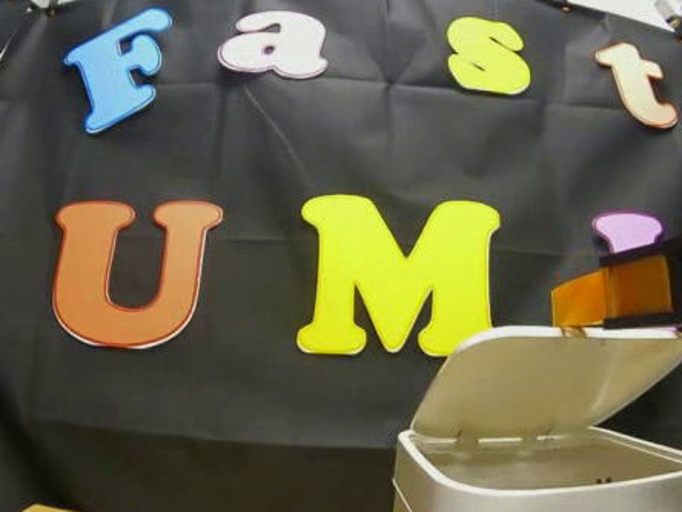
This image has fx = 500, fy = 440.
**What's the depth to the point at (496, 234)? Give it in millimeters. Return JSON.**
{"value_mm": 816}

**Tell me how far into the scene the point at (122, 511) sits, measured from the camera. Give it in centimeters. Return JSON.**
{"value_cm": 63.3}

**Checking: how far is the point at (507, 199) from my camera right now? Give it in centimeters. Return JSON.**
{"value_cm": 83.7}

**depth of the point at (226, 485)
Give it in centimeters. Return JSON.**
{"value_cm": 65.8}

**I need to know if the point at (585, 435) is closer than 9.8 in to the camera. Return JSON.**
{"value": false}

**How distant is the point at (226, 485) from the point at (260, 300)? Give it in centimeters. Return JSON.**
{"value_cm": 33.5}

